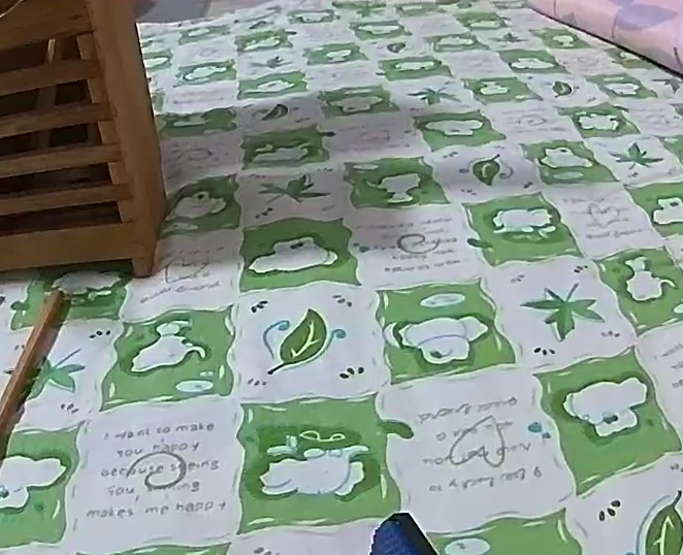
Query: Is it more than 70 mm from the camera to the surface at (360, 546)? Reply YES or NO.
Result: YES
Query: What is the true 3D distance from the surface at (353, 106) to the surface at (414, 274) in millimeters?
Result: 154 mm
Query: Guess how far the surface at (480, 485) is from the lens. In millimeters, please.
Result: 164 mm
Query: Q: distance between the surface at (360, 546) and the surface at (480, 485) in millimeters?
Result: 38 mm
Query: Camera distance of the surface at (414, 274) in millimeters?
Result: 235 mm
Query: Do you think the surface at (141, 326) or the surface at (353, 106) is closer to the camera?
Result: the surface at (141, 326)
